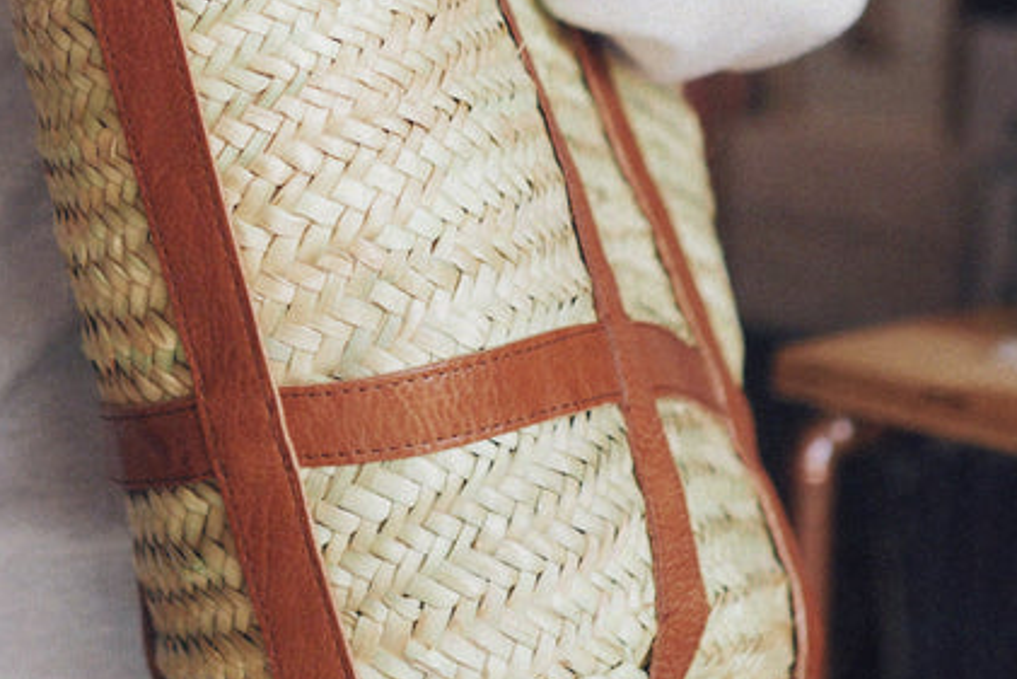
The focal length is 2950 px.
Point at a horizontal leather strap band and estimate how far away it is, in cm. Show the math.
Position in the image: (419, 404)
Edges: (119, 457), (699, 356)
Size in the image = √((699 - 119)² + (457 - 356)²) = 589 px
Actual size ≈ 18.5 cm
Depth = focal length × actual size / size in the image = 2950 × 18.5 / 589 = 92.7 cm
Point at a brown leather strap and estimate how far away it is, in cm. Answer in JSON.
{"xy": [221, 322], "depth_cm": 91.3}
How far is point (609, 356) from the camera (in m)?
0.967
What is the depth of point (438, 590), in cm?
91.7
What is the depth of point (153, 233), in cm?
91.8
